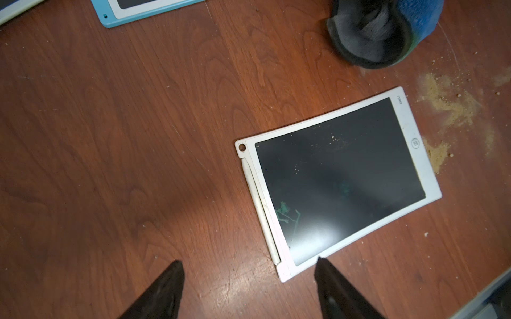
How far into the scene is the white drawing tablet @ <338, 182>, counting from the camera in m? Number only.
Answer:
0.225
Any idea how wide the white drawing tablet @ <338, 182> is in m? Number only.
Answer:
0.152
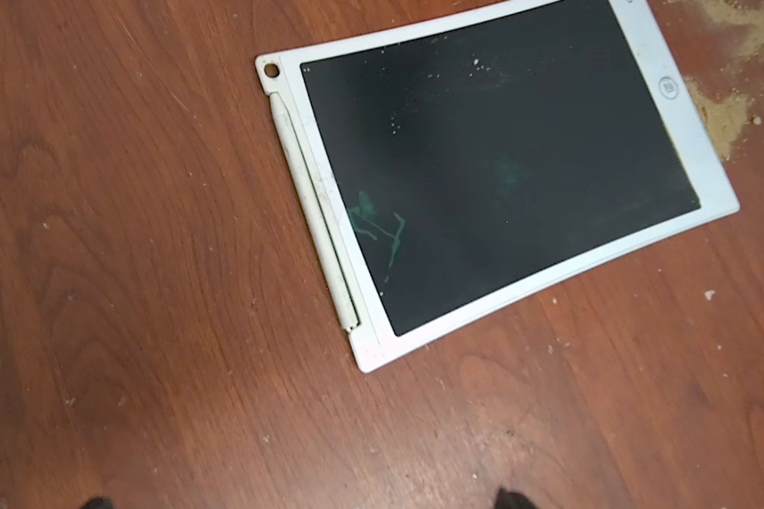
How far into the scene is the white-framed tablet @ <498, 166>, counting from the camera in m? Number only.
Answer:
0.278
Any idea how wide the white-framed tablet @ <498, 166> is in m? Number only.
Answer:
0.151
